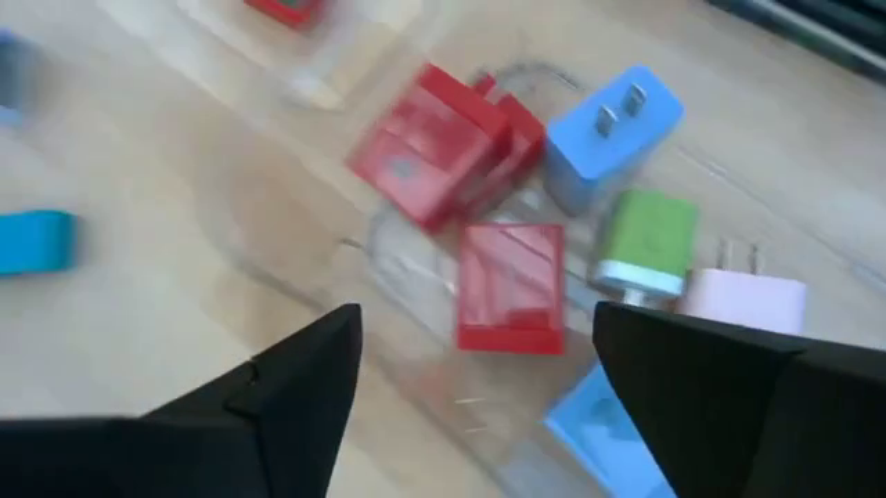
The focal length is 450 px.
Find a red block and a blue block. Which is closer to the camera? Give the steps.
Red block: pixel (512, 274), depth ≈ 18.8 cm
Blue block: pixel (589, 157), depth ≈ 16.8 cm
Comparison: 16.8 < 18.8
Answer: blue block
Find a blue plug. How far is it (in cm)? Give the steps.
Position in the image: (35, 230)
Edge pixels: (38, 210), (38, 271)
Apparent size = 271 − 210 = 61 px
Actual size ≈ 3.5 cm
Distance from the camera = focal length × actual size ÷ apparent size = 450 × 3.5 ÷ 61 = 25.8 cm
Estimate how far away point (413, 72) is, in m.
0.251
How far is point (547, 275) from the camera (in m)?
0.187
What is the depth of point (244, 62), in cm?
27.1
